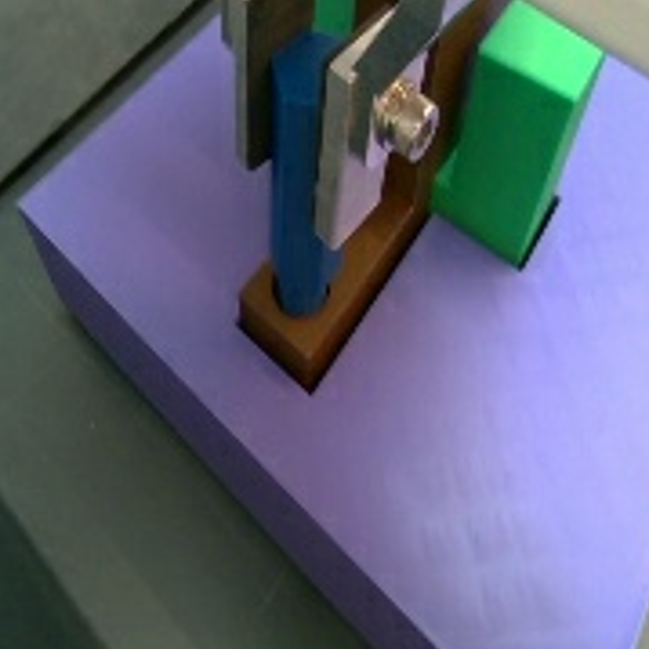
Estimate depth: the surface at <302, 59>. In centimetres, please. 13.9
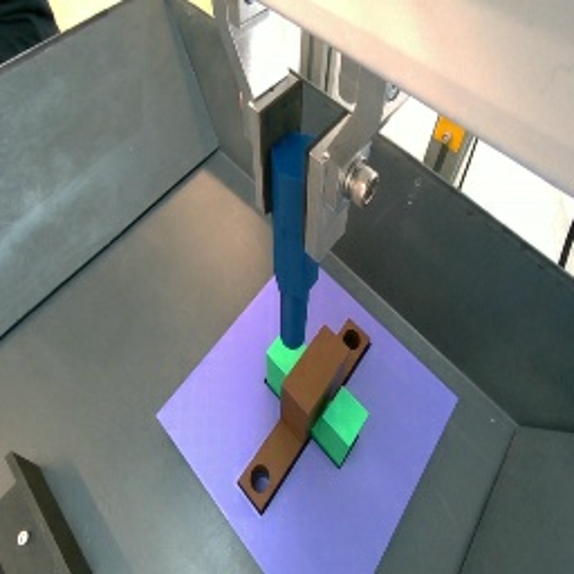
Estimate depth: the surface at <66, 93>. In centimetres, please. 48.6
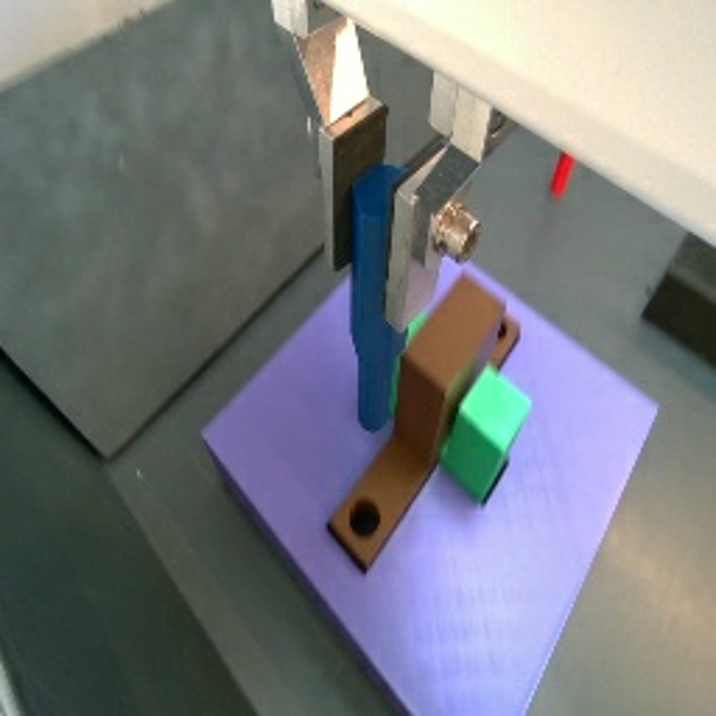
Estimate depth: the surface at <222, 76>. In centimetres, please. 39.1
